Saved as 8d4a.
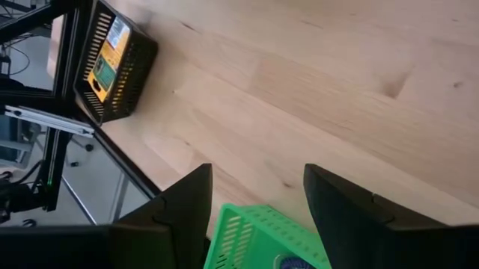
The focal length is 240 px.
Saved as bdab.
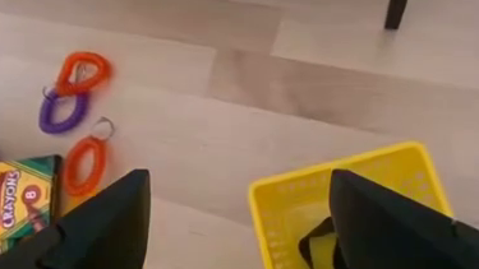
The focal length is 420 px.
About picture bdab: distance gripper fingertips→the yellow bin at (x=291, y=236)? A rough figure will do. approximately 22 centimeters
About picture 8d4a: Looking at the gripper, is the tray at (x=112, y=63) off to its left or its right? left
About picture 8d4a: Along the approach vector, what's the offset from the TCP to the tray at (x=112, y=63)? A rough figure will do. approximately 27 centimeters
